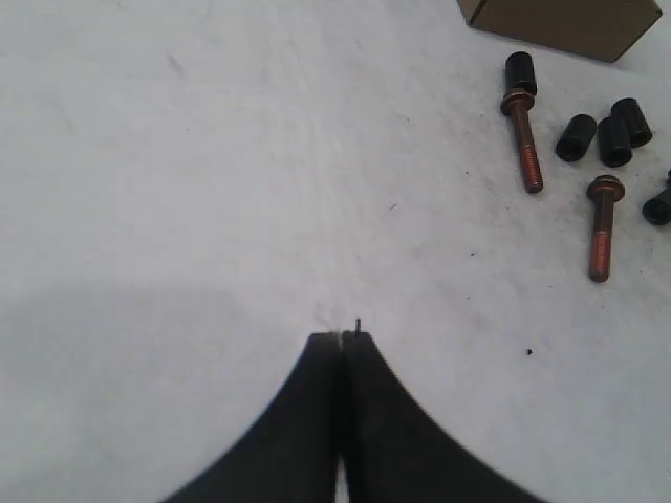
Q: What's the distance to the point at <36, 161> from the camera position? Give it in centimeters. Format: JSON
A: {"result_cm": 20}
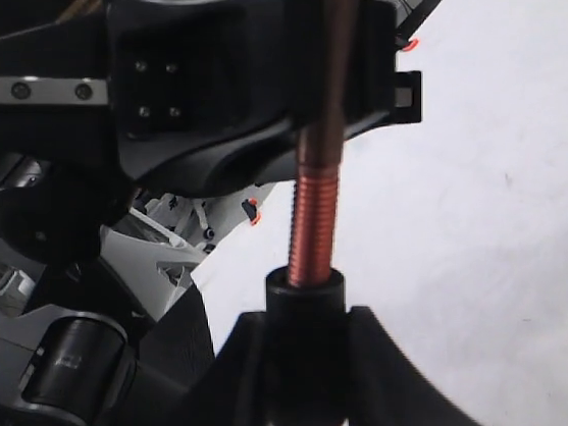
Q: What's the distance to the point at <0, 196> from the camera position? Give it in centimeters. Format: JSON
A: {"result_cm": 18}
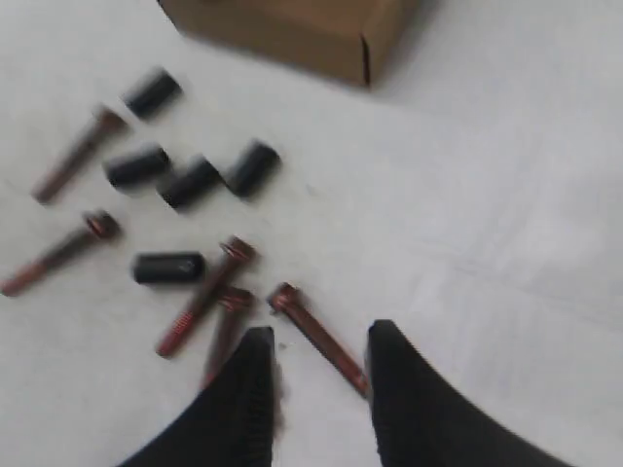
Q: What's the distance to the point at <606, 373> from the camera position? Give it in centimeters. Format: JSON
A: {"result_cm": 22}
